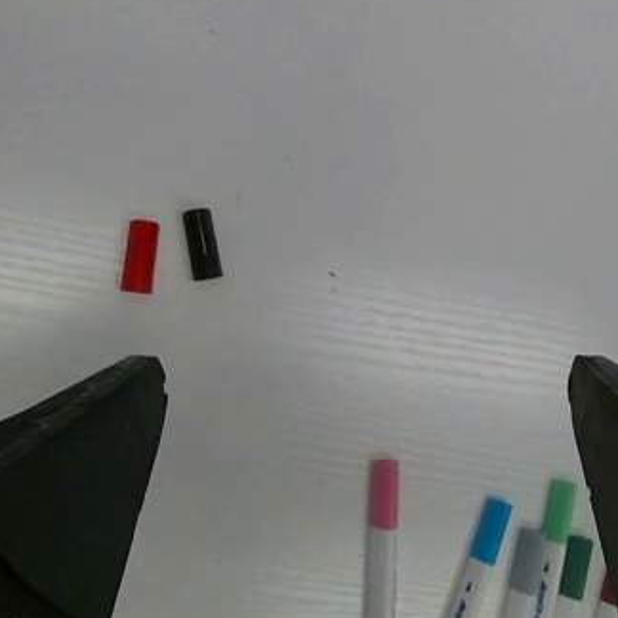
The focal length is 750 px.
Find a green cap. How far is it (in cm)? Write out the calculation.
Location: (573, 580)
Opposite edges: (569, 597), (581, 537)
Span in pixels = √((581 - 569)² + (597 - 537)²) = 61 px
True span ≈ 3.0 cm
Distance = focal length · true span / span in pixels = 750 · 3.0 / 61 = 36.9 cm
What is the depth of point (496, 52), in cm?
37.8
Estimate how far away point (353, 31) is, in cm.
35.1
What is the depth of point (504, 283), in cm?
37.5
